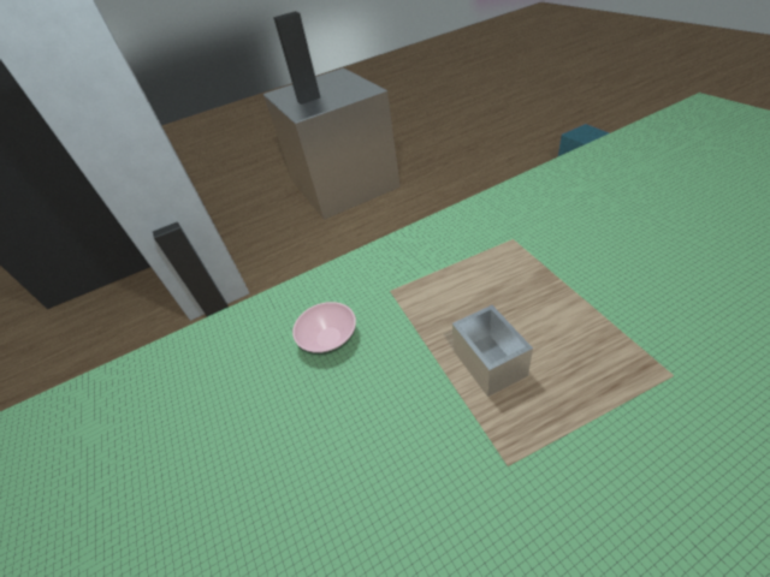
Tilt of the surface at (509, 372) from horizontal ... 90 deg
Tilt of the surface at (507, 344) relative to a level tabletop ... 89 deg
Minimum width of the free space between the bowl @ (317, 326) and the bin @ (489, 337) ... 15 cm
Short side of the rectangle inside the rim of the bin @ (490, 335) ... 5 cm
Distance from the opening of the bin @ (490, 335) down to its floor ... 6 cm
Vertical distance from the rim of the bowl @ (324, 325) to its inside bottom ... 3 cm
